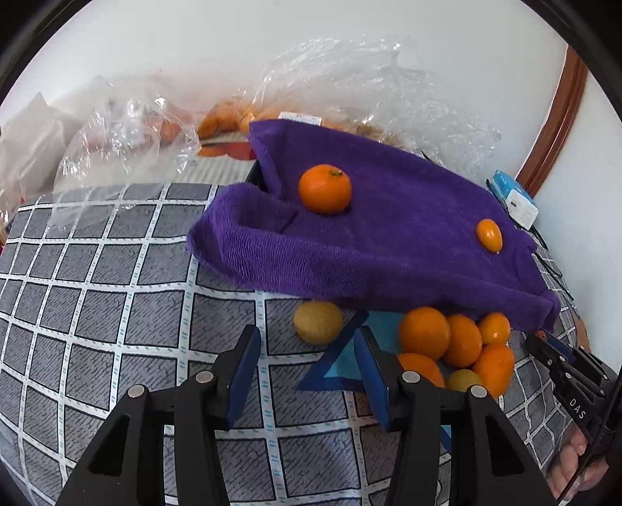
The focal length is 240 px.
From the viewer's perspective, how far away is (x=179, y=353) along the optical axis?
0.338 ft

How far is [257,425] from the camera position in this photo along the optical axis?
0.307 ft

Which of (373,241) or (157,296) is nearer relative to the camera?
(157,296)

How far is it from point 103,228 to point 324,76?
0.332 meters

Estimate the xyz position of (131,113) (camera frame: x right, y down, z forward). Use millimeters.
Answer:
(-192, -171, 166)

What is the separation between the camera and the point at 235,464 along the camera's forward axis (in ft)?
0.256

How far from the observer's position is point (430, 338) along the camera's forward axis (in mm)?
115

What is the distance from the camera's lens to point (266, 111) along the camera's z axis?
0.867 ft

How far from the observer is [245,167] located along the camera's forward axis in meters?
0.226

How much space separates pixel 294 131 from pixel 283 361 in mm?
235

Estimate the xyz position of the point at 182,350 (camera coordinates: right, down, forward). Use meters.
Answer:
(-0.063, 0.041, 0.105)

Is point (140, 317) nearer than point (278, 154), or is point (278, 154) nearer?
point (140, 317)

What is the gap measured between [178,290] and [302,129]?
218mm

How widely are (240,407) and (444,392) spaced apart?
7.0cm

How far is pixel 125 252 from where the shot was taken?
131mm

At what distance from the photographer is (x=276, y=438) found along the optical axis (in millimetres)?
91

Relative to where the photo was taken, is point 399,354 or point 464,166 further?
point 464,166
